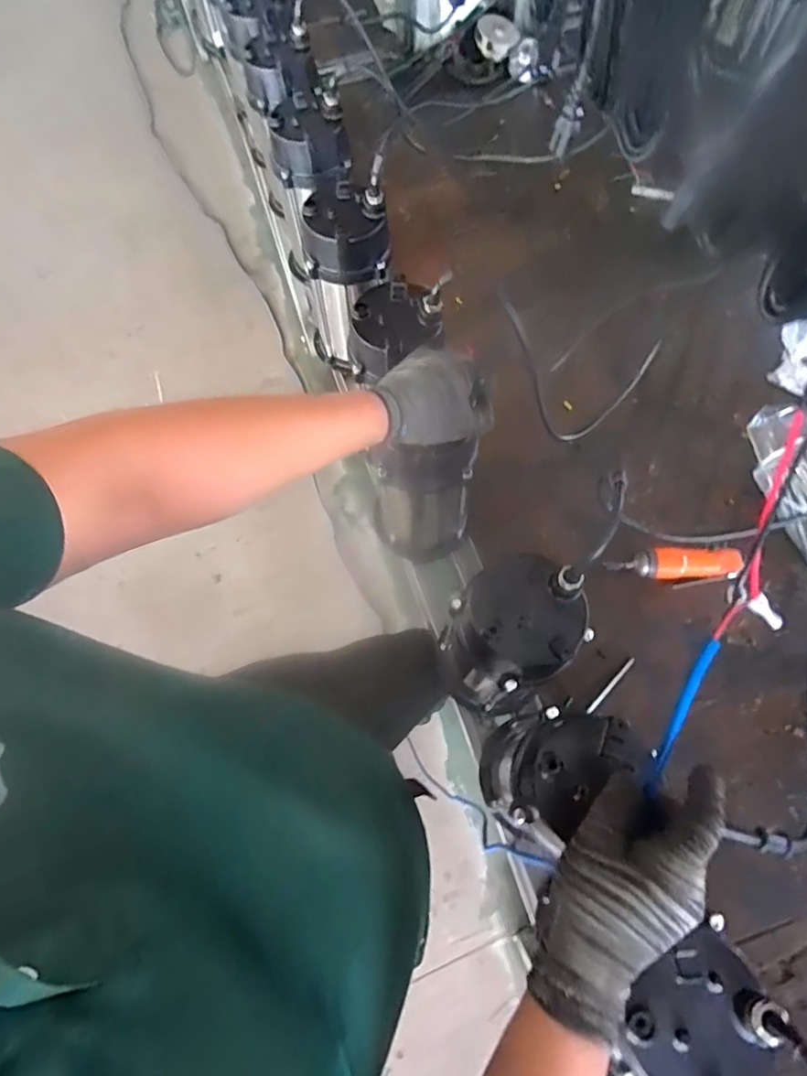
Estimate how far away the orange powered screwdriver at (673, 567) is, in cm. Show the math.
Opposite edges: (602, 565), (744, 565)
Actual size parallel to the image plane ≈ 19.9 cm
Size in pixels = 744 − 602 = 142 px
Focal length ≈ 550 px
Depth = focal length × actual size / size in pixels = 550 × 19.9 / 142 = 77.1 cm
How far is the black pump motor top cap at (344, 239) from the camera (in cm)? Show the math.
Opposite edges: (343, 180), (343, 285)
Actual size parallel to the image plane ≈ 14.0 cm
Size in pixels = 285 − 180 = 105 px
Depth = focal length × actual size / size in pixels = 550 × 14.0 / 105 = 73.3 cm
